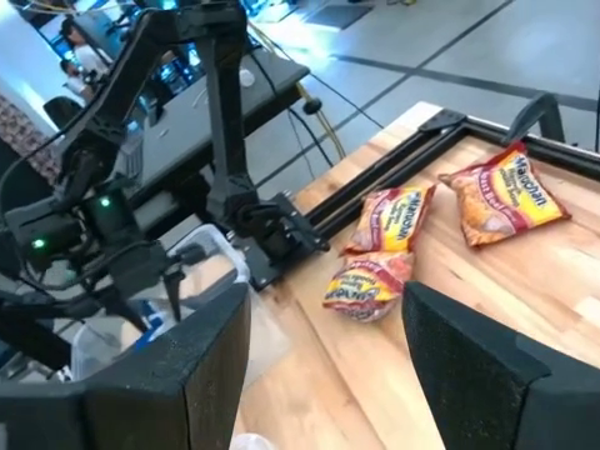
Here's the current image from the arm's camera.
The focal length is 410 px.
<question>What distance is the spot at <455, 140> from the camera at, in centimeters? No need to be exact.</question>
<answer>68</answer>
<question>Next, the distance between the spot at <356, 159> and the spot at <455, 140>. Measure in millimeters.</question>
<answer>193</answer>
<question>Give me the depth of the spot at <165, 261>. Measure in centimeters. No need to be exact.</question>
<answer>48</answer>
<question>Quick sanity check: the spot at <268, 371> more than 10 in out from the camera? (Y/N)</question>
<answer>Y.</answer>
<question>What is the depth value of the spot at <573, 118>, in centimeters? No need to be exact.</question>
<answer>181</answer>
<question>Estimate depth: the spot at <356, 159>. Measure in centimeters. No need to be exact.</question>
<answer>80</answer>
